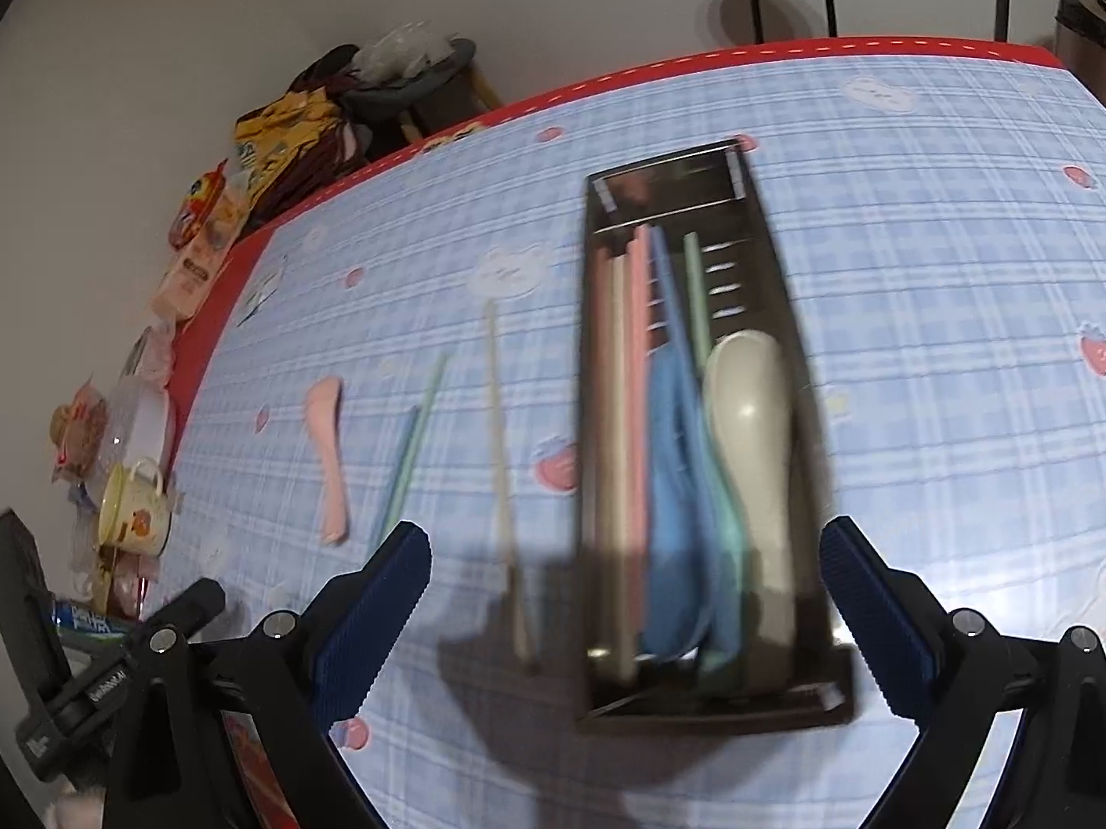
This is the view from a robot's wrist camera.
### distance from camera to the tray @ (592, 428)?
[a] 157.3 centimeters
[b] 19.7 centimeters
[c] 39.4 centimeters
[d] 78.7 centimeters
[b]

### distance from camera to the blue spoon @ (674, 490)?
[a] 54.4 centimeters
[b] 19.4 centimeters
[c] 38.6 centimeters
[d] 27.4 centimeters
[b]

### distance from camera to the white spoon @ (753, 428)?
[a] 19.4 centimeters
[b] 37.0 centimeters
[a]

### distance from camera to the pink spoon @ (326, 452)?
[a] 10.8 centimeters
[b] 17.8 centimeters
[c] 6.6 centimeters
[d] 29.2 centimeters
[d]

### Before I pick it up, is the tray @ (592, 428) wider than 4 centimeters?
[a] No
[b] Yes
[b]

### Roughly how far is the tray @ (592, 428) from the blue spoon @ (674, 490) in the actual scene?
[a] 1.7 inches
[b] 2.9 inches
[a]

